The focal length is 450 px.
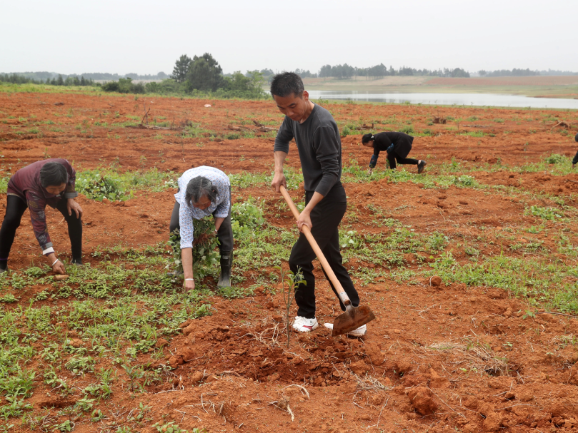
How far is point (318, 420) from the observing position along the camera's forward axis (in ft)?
8.75

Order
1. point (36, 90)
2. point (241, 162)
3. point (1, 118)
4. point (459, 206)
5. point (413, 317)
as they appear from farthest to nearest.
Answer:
point (36, 90) → point (1, 118) → point (241, 162) → point (459, 206) → point (413, 317)

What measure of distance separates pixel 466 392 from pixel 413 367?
40cm

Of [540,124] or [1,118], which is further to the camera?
[540,124]

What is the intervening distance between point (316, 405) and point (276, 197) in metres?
4.92

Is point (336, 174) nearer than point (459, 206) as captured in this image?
Yes

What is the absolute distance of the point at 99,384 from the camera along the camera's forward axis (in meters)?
2.97

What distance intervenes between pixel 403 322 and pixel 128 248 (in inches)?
130

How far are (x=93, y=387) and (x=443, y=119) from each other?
18.2 m

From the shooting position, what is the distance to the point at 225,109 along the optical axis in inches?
874

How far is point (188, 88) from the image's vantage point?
3521 centimetres

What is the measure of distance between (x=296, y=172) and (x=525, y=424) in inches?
290

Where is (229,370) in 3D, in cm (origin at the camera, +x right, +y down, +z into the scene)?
(-41, 107, 316)

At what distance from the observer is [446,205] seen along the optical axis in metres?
7.32

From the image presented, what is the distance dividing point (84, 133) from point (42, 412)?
40.4 ft

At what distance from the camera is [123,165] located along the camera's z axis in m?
10.1

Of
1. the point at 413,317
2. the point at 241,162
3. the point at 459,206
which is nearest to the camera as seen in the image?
the point at 413,317

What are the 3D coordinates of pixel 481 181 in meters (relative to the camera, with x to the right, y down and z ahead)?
(3.89, -0.70, 9.04)

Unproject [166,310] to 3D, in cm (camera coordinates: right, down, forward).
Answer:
(-107, 82, 395)

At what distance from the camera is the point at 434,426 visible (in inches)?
103

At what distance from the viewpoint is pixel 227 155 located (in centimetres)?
1173

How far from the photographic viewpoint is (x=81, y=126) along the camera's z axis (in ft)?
48.2
